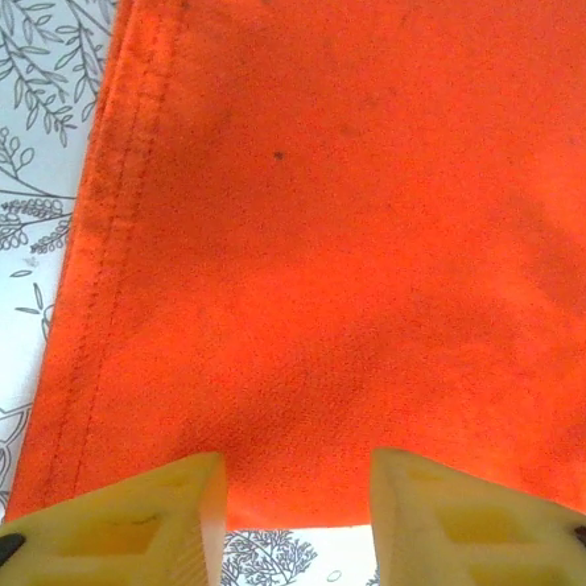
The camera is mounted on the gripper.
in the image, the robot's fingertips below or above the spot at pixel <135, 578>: Above
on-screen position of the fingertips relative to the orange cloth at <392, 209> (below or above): Below
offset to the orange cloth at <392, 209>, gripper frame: Right by 3.5 cm, up by 1.6 cm and forward by 11.2 cm
